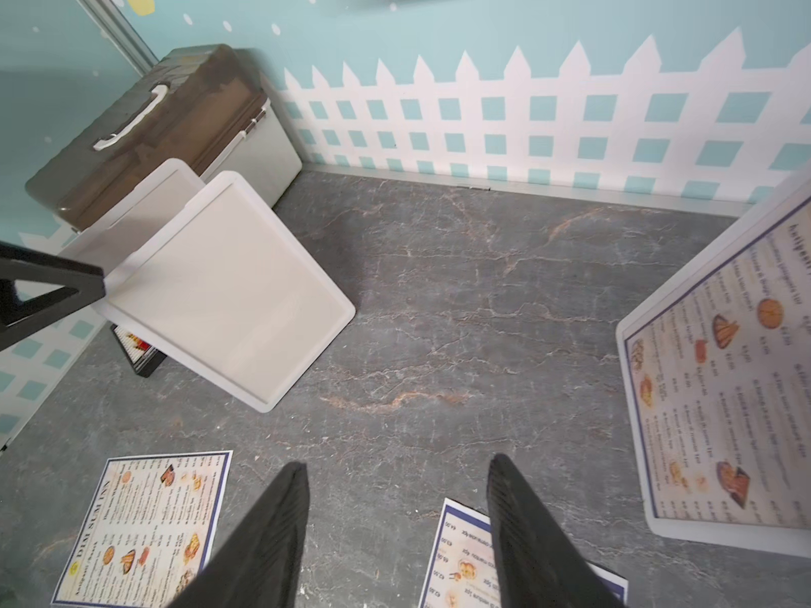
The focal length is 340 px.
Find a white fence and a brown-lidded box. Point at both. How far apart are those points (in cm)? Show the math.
White fence: at (642, 79), depth ≈ 35.2 cm
Brown-lidded box: at (193, 102), depth ≈ 48.7 cm
Gap in the image plane ≈ 54.7 cm
Depth gap = 48.7 - 35.2 = 13.5 cm
Total distance = √(gap in the image plane² + depth gap²) = √(54.7² + 13.5²) = 56.3 cm
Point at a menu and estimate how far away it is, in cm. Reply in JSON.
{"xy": [145, 537], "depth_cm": 40.1}
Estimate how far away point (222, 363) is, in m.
0.38
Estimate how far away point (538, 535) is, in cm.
6.8
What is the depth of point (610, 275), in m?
0.38
